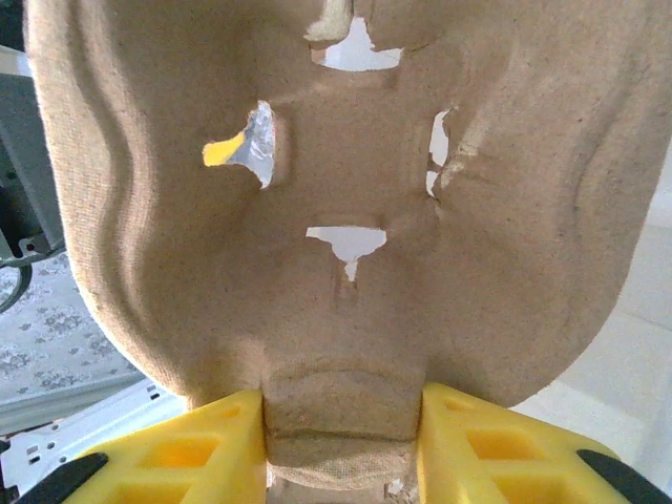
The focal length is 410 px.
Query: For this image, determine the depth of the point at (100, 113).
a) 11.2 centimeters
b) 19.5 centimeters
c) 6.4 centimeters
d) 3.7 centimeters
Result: c) 6.4 centimeters
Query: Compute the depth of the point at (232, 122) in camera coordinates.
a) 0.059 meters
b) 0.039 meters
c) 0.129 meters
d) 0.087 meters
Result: d) 0.087 meters
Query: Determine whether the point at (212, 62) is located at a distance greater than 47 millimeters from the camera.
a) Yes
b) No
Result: a) Yes
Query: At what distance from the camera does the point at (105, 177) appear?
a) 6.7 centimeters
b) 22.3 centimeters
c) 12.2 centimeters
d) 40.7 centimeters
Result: a) 6.7 centimeters
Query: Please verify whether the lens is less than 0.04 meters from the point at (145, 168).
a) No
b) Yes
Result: a) No
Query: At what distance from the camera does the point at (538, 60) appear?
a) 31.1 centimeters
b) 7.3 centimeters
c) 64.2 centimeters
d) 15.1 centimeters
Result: b) 7.3 centimeters
